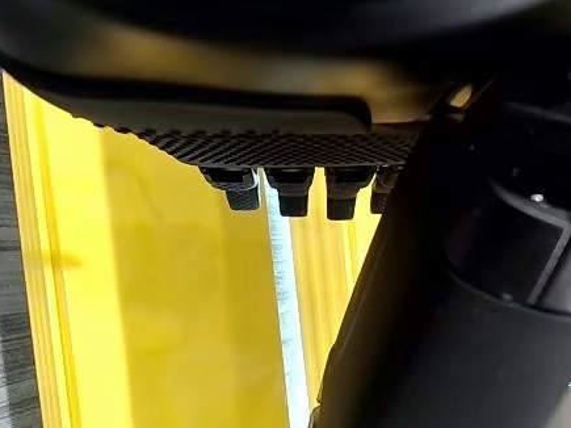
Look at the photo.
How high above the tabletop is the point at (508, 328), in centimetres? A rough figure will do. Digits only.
54
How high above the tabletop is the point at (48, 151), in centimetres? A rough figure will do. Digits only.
0
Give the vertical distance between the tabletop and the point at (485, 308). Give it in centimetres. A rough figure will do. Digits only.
54
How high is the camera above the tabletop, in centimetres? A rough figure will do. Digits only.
55
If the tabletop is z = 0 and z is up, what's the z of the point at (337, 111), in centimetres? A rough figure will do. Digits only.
52
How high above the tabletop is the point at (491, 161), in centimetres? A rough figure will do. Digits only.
54
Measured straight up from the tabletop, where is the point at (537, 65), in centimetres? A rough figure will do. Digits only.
55
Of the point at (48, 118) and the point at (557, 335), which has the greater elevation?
point at (557, 335)
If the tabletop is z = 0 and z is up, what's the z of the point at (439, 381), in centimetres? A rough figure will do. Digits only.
53
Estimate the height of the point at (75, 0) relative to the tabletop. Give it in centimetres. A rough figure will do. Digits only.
50
